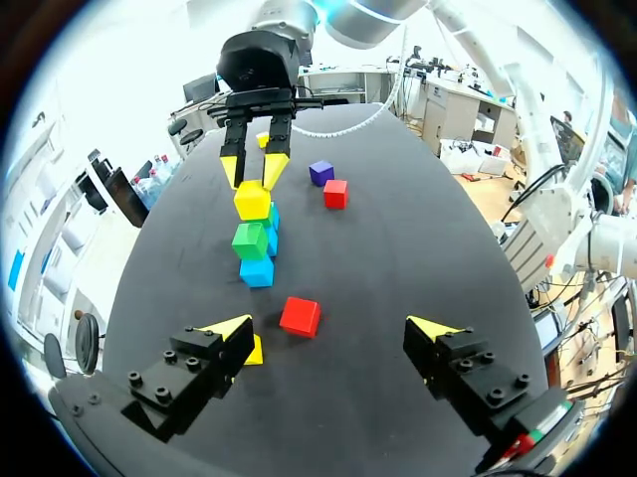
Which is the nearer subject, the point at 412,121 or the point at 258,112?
the point at 258,112

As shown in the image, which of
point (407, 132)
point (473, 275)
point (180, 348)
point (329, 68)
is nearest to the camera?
point (180, 348)

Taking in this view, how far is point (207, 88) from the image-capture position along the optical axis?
1956 mm

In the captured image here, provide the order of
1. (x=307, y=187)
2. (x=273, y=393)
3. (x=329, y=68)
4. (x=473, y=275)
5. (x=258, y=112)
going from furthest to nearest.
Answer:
(x=329, y=68) → (x=307, y=187) → (x=473, y=275) → (x=258, y=112) → (x=273, y=393)

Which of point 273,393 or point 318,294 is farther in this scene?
point 318,294

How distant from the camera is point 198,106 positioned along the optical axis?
180.9cm

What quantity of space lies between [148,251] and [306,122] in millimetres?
538

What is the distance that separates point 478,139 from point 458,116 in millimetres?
480

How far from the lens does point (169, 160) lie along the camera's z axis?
1.49 metres

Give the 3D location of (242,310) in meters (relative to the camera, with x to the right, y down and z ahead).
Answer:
(-0.100, 0.079, 0.222)

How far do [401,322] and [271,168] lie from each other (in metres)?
0.21

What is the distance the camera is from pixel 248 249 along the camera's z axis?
0.21 metres

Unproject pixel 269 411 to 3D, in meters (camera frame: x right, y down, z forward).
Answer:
(-0.058, 0.166, 0.150)

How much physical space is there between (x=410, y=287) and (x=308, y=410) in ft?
0.57

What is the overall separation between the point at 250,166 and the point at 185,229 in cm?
19.8

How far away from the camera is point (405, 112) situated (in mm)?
2152

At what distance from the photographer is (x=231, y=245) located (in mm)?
284

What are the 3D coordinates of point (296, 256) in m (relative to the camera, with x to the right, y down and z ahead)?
(-0.041, 0.017, 0.264)

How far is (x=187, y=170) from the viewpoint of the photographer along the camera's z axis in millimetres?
474

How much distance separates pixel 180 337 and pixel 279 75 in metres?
0.22

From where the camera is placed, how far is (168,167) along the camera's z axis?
1.44m

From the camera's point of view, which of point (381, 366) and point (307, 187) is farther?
point (307, 187)

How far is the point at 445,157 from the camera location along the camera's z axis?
5.134ft
